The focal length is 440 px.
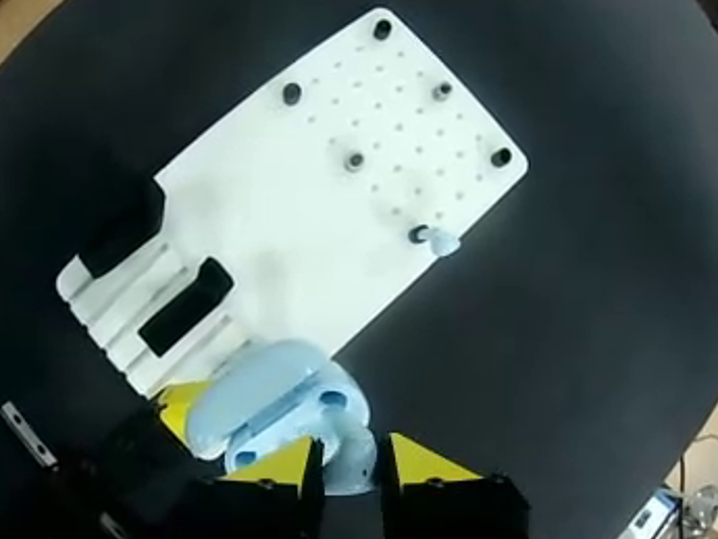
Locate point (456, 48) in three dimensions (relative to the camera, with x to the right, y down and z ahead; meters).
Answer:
(0.071, -0.162, 0.289)

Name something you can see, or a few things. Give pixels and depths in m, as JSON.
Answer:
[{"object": "board", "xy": [334, 182], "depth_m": 0.268}, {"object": "case", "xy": [273, 400], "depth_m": 0.124}]

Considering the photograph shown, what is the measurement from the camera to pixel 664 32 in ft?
1.08

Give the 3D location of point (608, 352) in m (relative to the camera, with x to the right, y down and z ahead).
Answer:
(0.196, 0.064, 0.302)

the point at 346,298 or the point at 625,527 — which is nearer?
the point at 346,298

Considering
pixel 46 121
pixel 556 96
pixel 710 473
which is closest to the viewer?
pixel 46 121

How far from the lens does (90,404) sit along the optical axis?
0.24 m

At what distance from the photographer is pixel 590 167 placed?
303 millimetres

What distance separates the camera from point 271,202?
262 millimetres

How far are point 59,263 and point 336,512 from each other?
0.829 ft

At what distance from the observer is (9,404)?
233mm

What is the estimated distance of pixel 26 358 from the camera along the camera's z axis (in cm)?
23.8

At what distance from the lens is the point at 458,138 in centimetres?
28.1

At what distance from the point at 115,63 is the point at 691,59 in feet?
1.78

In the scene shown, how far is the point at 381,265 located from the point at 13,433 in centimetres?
29.8

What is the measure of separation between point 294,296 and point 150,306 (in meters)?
0.09

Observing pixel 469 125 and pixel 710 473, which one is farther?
pixel 710 473

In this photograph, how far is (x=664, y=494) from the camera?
0.79 m
